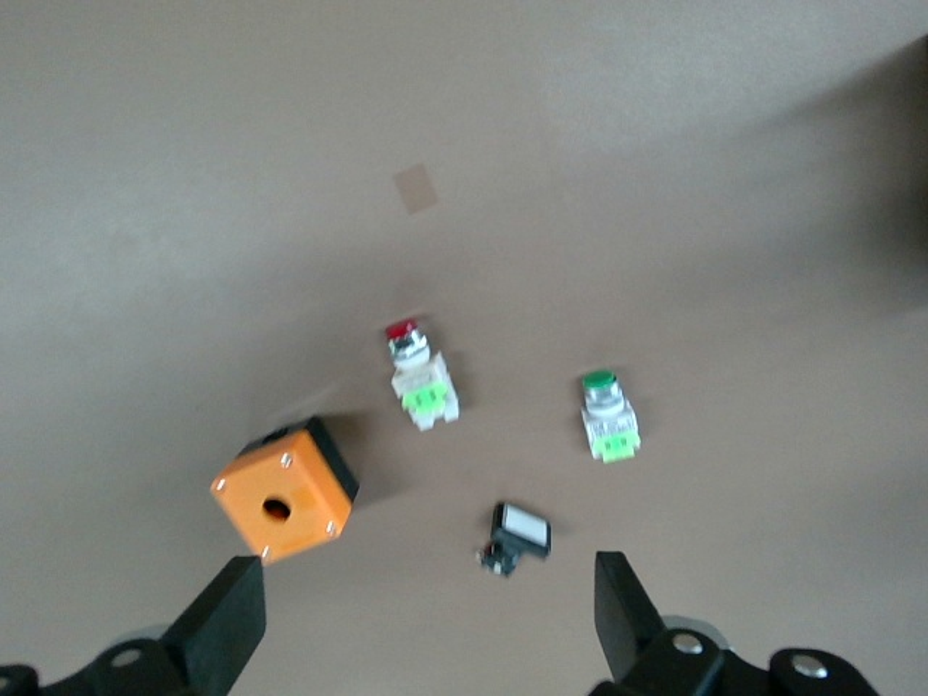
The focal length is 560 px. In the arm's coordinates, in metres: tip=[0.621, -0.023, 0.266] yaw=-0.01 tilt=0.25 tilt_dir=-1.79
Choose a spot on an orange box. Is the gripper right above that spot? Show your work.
Orange box: at (287, 492)
Spot straight below the gripper: (472, 318)
Error right in the image ≈ -0.133 m
Error up in the image ≈ -0.110 m
Image right, in the arm's axes = (cos(yaw), sin(yaw)) = (cos(-0.01), sin(-0.01)) = (1.000, -0.010)
Image up, in the arm's axes = (-sin(yaw), cos(yaw)) = (0.010, 1.000)
Move = error right · image right + error up · image up = -0.133 · (1.000, -0.010) + (-0.110) · (0.010, 1.000) = (-0.134, -0.109) m
Goal = tip + move = (0.621, -0.023) + (-0.134, -0.109) = (0.487, -0.132) m
Distance to move = √((-0.134)² + (-0.109)²) = 0.173 m
Lined up (within 0.02 m)? 0.173 ≥ 0.02, so no
